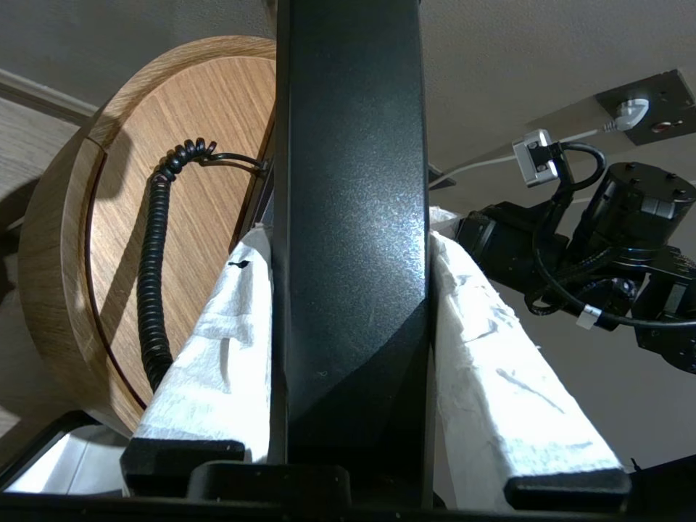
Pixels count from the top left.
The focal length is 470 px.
Of the spot at pixel [673, 150] and the spot at pixel [361, 444], the camera is closer to the spot at pixel [361, 444].
Of the spot at pixel [539, 106] and the spot at pixel [304, 135], the camera is farther from the spot at pixel [539, 106].
In this image, the depth of the spot at pixel [72, 212] is roughly 30.8 cm.
Of the handset at [351, 217] and the spot at pixel [113, 56], the one farther from the camera is the spot at pixel [113, 56].
